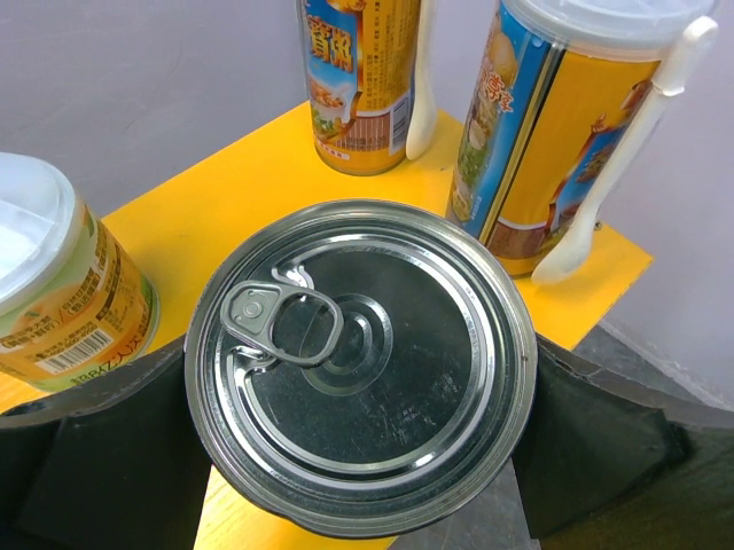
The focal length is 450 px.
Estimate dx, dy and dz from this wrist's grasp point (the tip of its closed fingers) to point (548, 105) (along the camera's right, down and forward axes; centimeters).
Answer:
(6.3, -7.4, 0.1)

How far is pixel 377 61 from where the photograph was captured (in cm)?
21.3

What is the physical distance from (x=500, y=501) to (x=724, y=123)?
1.402 ft

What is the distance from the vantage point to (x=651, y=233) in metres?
0.470

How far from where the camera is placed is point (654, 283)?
19.98 inches

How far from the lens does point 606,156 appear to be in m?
0.169

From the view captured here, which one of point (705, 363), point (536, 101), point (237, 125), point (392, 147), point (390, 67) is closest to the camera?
point (536, 101)

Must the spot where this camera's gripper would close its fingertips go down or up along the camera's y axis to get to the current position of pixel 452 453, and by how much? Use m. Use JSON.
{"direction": "down", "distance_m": 0.021}

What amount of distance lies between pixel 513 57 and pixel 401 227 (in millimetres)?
77

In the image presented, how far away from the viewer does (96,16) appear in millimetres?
490

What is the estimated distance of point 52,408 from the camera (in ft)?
0.237

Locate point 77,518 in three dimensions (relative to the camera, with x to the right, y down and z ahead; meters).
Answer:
(-0.045, 0.038, 0.069)

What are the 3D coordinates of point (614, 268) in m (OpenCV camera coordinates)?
(0.138, -0.004, 0.249)

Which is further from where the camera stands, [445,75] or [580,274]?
[445,75]

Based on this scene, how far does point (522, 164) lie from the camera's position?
17.5 cm

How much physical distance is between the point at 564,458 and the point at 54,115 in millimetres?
638

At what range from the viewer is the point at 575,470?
0.288 ft

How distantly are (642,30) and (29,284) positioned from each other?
0.207m

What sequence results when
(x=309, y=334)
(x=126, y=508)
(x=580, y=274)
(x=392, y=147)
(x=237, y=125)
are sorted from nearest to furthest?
(x=126, y=508)
(x=309, y=334)
(x=580, y=274)
(x=392, y=147)
(x=237, y=125)

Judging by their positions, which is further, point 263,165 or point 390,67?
point 263,165

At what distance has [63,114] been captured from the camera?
53.0cm

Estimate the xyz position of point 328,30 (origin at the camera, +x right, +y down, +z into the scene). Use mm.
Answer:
(-17, -112, 203)

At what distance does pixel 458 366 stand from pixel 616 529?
43 millimetres

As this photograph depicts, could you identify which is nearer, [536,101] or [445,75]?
[536,101]

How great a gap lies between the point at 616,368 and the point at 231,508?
0.546 m

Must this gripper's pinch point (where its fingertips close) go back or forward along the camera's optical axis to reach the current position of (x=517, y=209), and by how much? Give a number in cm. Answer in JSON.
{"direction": "forward", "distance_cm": 4.6}

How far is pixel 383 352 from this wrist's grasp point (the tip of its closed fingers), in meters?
0.040
